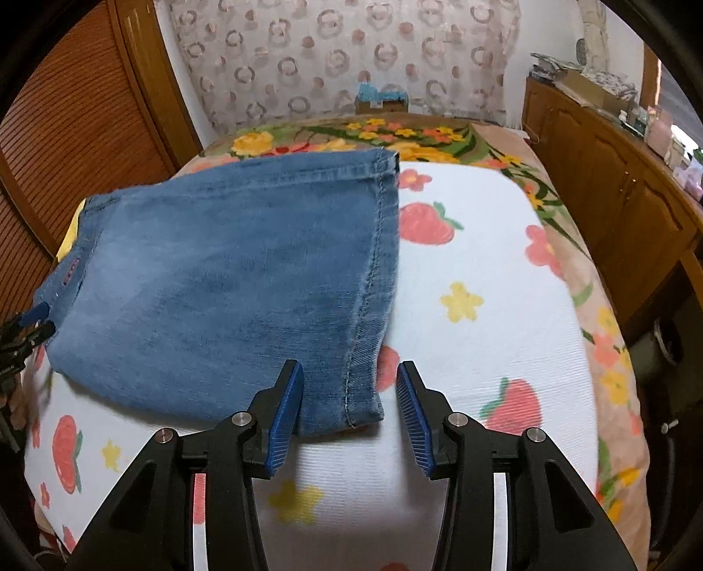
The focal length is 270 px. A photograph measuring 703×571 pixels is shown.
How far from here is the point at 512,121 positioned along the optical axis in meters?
1.310

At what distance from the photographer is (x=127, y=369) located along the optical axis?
0.137 metres

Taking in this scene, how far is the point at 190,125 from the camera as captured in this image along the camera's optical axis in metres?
1.418

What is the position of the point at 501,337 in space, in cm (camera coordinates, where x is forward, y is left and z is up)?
(13.2, -8.5, -1.9)

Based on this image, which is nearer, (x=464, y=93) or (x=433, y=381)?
(x=433, y=381)

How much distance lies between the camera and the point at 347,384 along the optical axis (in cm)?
12.1

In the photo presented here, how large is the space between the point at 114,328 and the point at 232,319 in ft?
0.353

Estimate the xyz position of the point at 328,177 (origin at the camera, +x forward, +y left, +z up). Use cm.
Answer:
(22.3, 1.5, 10.8)

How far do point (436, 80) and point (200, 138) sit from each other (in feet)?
5.615

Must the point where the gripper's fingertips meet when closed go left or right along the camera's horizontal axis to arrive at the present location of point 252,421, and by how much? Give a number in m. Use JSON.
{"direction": "left", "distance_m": 0.029}

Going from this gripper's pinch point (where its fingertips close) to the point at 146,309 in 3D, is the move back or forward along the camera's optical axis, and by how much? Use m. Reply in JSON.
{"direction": "forward", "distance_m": 0.034}

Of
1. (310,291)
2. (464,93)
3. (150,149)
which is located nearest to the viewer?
(310,291)

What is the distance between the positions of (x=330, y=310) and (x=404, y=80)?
6.174ft

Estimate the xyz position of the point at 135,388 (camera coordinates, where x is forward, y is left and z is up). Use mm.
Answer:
(129, 131, -53)

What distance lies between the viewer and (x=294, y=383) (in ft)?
0.339

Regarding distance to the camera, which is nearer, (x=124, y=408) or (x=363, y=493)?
(x=363, y=493)

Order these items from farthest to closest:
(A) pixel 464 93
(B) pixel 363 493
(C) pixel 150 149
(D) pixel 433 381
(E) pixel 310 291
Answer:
(A) pixel 464 93 → (C) pixel 150 149 → (E) pixel 310 291 → (D) pixel 433 381 → (B) pixel 363 493

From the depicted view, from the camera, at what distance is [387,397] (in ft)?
0.408

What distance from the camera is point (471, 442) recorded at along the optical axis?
0.064m

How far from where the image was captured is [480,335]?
0.135 m

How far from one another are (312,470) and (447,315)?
0.346 ft

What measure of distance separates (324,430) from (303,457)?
18mm

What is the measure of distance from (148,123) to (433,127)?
125.1 cm

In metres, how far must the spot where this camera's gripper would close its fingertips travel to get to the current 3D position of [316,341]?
0.025

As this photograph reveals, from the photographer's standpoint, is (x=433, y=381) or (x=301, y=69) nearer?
(x=433, y=381)

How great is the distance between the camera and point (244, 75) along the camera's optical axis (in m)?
1.346

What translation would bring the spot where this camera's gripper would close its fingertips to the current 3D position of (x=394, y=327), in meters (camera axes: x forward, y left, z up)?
(0.017, -0.025, 0.023)
